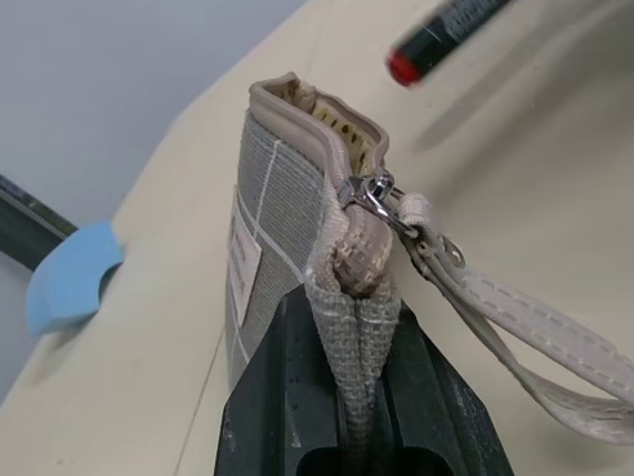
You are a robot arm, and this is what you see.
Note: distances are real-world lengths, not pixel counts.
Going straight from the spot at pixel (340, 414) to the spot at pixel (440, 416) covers 1.2 cm.
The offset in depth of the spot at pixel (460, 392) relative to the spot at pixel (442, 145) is -18.6 cm.
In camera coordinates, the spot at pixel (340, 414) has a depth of 6.2 cm.
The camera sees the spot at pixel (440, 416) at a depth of 6.1 cm.
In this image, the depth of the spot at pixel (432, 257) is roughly 8.5 cm.
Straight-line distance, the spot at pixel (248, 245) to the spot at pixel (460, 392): 11.1 cm.
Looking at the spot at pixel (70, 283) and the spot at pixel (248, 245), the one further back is the spot at pixel (70, 283).
